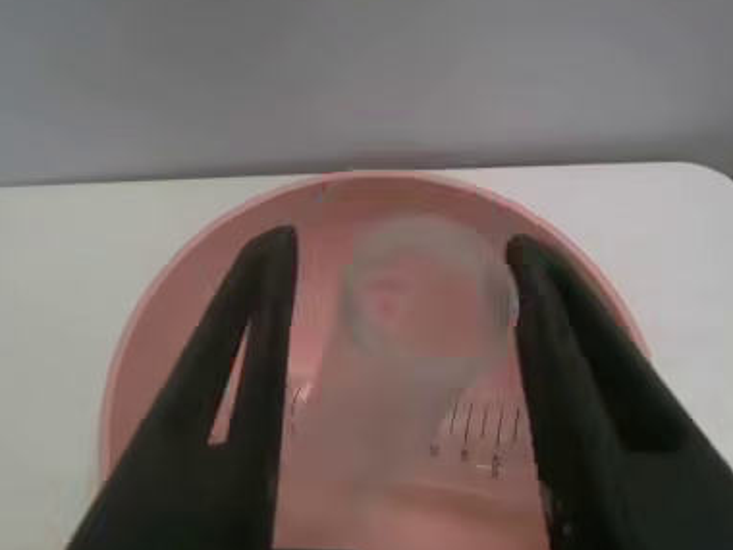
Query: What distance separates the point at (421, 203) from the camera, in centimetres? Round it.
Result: ~21 centimetres.
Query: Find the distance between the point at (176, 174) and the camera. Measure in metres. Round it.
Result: ~0.30 metres.
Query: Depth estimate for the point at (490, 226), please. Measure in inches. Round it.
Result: ~8 inches.
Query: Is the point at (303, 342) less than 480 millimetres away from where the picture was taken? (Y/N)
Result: Y.
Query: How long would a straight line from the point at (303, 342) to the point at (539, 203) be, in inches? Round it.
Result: ~5 inches.
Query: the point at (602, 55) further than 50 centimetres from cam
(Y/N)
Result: N.
